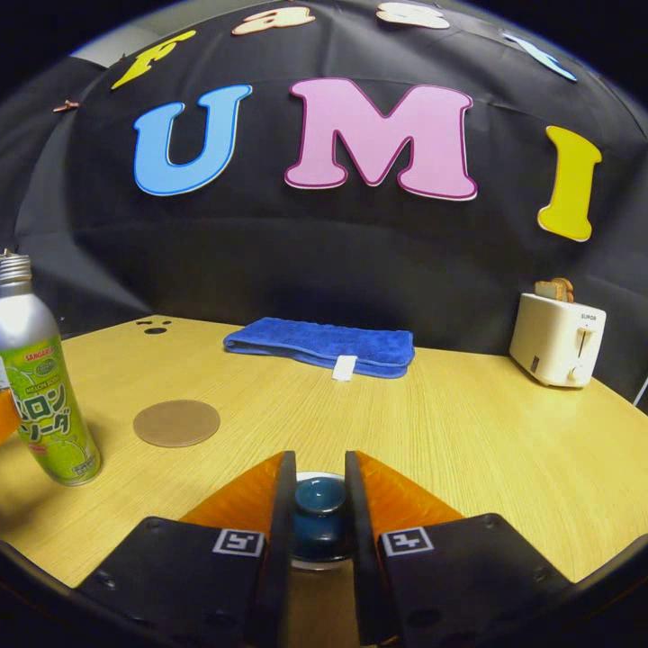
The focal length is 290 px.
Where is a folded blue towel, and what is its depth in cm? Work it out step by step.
Pixel: (321, 346)
Endpoints: (223, 341), (412, 360)
Size in the image = sqrt((412 - 223)^2 + (360 - 341)^2) = 190 px
True size ≈ 35.8 cm
Depth = focal length * true size / size in the image = 290 * 35.8 / 190 = 54.6 cm
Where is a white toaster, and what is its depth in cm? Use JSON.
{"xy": [558, 337], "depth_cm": 37.7}
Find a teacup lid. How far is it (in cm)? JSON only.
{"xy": [319, 507], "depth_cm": 10.2}
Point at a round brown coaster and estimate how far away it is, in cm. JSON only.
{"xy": [176, 422], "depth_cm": 27.3}
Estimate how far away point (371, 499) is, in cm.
9.5
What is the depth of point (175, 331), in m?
0.64
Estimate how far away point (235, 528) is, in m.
0.07
